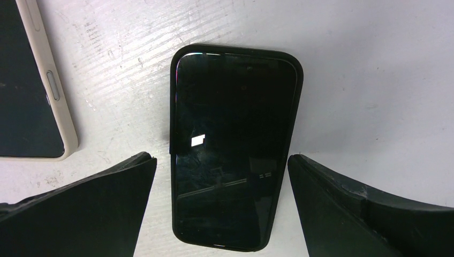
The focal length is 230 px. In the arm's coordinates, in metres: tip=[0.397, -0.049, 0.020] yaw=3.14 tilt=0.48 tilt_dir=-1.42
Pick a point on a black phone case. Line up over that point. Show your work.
Black phone case: at (197, 47)
Going straight down, the gripper lands at: (221, 153)
Offset right in the picture ~ -0.012 m
Offset up in the picture ~ 0.066 m
Picture right, in the arm's axes = (cos(yaw), sin(yaw)) = (cos(3.14), sin(3.14)) = (-1.000, 0.002)
Picture up, in the arm's axes = (-sin(yaw), cos(yaw)) = (-0.002, -1.000)
Move = offset right * picture right + offset up * picture up = -0.012 * (-1.000, 0.002) + 0.066 * (-0.002, -1.000) = (0.012, -0.066) m
Target = tip + move = (0.397, -0.049) + (0.012, -0.066) = (0.409, -0.115) m
Length of the move = sqrt(0.012**2 + (-0.066)**2) = 0.067 m
Lined up before the move (within 0.02 m)? 0.067 >= 0.02, so no
